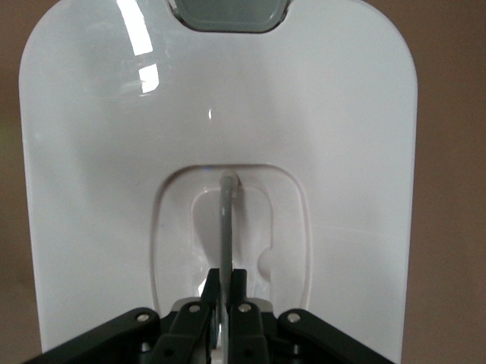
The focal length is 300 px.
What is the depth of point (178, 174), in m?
0.169
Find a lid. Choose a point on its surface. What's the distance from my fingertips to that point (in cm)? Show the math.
Where the fingertips would meet: pixel (226, 296), depth ≈ 16.4 cm
Lid: pixel (99, 167), depth ≈ 16.3 cm
Ahead = object depth - fingertip depth = 16.3 - 16.4 = -0.1 cm
Right of the fingertips ≈ -7.1 cm
Down from the fingertips ≈ -7.2 cm
Total distance = √(ahead² + right² + down²) = √((-0.1)² + (-7.1)² + (-7.2)²) = 10.1 cm
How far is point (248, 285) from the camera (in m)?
0.182
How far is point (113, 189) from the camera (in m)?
0.166
